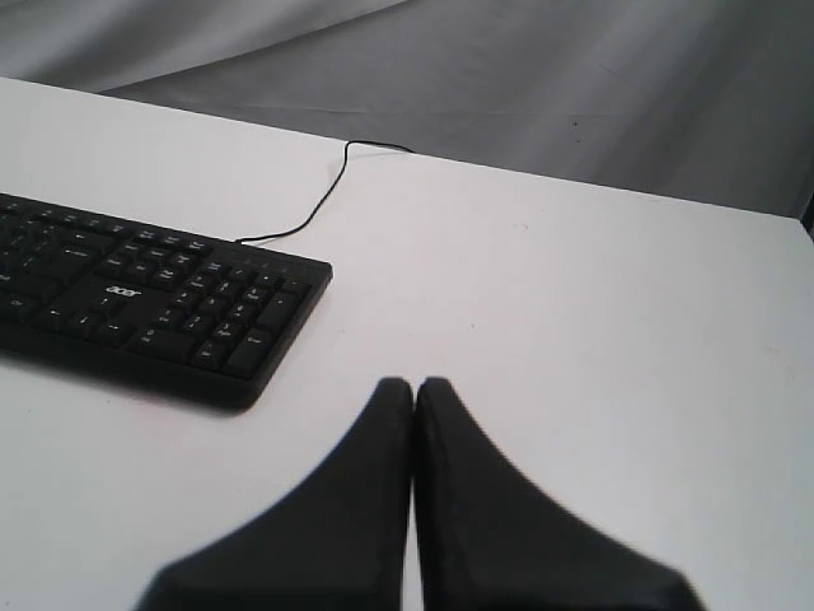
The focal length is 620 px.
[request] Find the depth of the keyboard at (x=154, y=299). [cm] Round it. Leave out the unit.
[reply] 39
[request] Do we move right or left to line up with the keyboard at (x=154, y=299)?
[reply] left
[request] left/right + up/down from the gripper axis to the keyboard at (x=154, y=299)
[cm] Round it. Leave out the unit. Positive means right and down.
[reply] (-16, 8)
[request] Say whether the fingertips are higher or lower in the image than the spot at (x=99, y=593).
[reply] higher
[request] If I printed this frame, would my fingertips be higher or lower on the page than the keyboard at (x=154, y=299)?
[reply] lower
